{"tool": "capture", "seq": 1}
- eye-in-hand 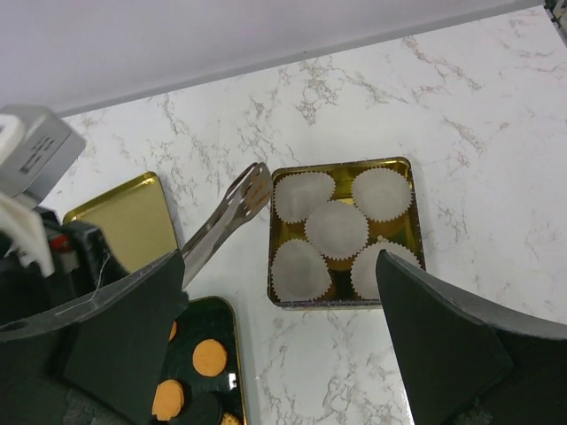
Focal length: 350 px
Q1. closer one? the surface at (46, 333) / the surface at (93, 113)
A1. the surface at (46, 333)

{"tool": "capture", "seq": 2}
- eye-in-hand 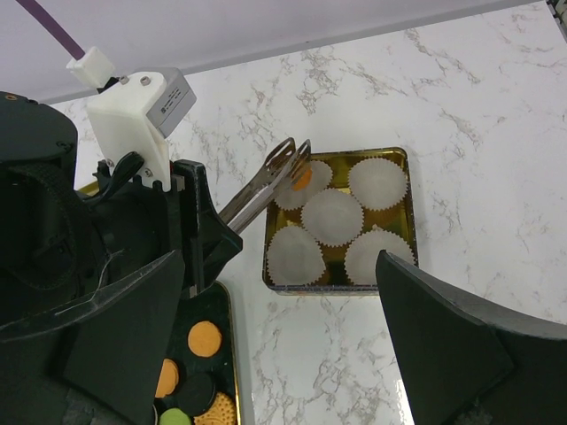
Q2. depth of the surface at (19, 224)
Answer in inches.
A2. 5.3 in

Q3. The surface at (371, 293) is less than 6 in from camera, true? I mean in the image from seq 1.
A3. no

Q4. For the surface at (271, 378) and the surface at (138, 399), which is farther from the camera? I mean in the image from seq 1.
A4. the surface at (271, 378)

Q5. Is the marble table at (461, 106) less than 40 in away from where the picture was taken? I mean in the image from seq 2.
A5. yes

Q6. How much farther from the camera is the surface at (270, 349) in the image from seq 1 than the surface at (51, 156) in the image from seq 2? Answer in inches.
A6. 11.1 in

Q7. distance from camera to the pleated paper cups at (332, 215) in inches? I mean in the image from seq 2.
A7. 16.7 in

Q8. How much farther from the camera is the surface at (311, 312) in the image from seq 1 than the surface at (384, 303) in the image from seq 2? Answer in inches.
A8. 10.9 in

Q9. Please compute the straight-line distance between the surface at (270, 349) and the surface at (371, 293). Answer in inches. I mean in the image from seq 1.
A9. 5.4 in

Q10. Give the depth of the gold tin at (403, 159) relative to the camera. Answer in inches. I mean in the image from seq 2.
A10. 16.6 in

